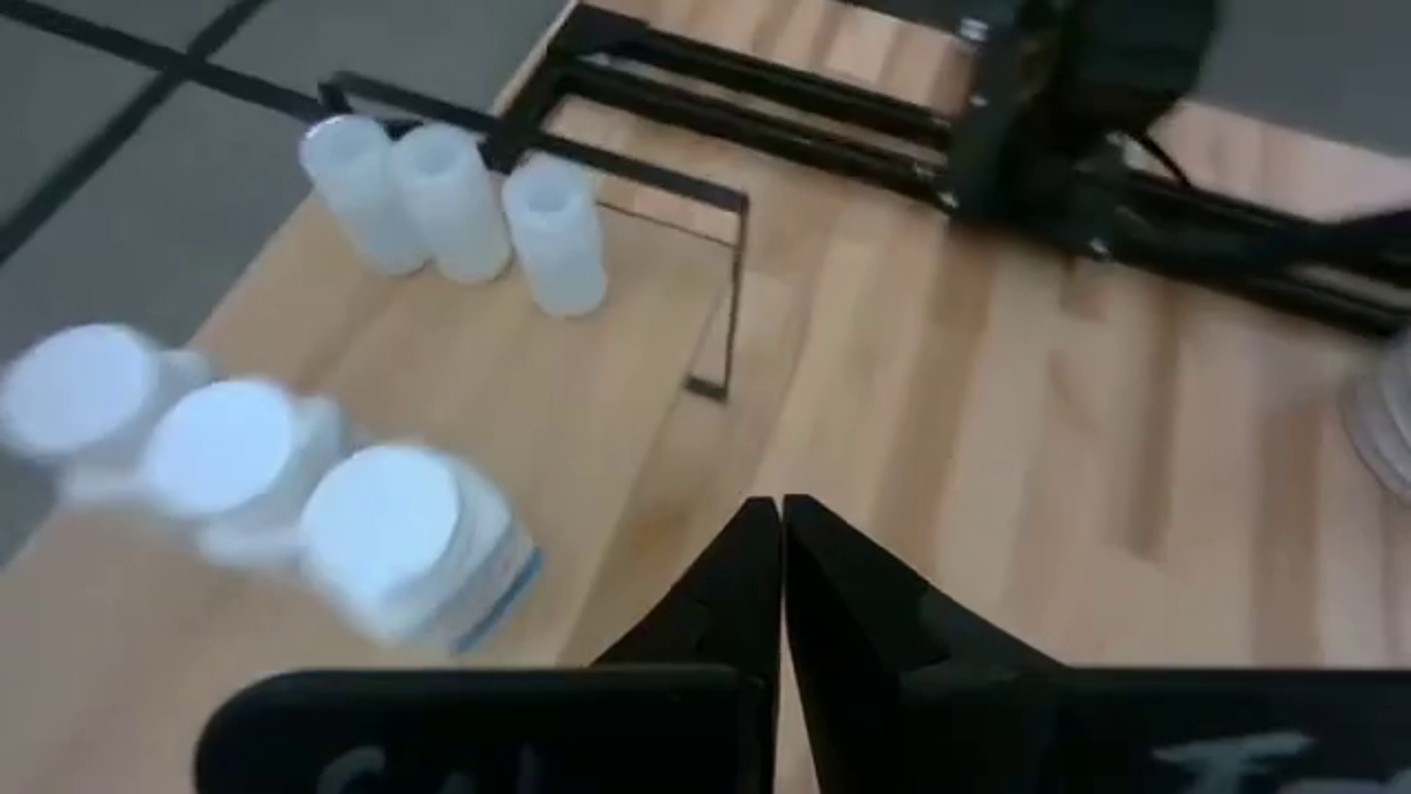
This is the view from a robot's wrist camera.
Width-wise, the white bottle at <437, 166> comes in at 3 cm.
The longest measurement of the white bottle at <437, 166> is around 6 cm.
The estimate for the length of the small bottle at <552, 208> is 6 cm.
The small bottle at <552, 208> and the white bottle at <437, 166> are 5 cm apart.
